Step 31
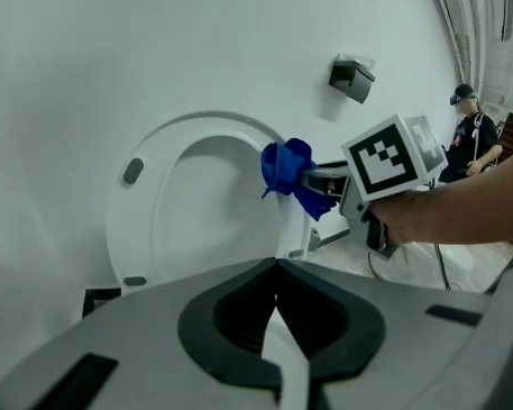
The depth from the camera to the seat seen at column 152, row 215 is 0.242 meters.
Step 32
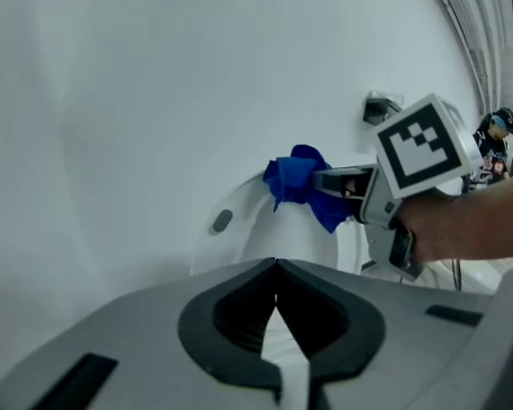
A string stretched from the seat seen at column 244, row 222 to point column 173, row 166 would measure 0.311 meters.
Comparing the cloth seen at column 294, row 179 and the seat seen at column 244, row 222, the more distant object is the seat.
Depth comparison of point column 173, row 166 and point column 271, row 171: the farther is point column 173, row 166.
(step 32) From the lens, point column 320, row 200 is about 0.226 meters away.
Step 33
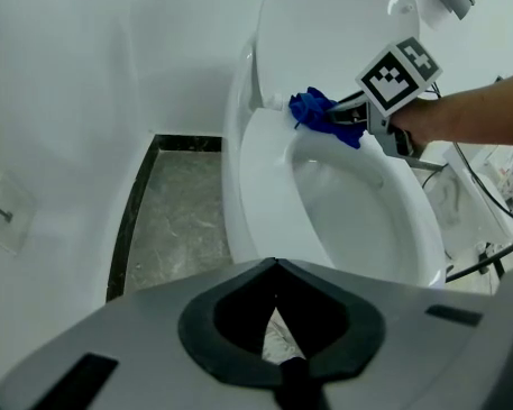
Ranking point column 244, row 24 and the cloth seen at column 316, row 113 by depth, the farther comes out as point column 244, row 24.
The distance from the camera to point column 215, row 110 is 0.608 meters.
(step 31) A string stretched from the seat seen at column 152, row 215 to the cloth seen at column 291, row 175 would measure 0.222 meters.
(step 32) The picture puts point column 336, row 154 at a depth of 0.595 meters.
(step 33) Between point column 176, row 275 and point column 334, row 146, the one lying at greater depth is point column 176, row 275.
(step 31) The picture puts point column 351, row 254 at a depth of 1.132 meters.
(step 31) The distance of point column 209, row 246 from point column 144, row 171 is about 0.175 meters.
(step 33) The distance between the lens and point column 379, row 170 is 0.300 meters.
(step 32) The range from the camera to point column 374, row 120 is 0.533 meters.
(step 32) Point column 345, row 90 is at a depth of 0.491 meters.
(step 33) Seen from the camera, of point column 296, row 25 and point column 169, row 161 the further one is point column 169, row 161.
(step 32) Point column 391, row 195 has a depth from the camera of 0.118 meters.
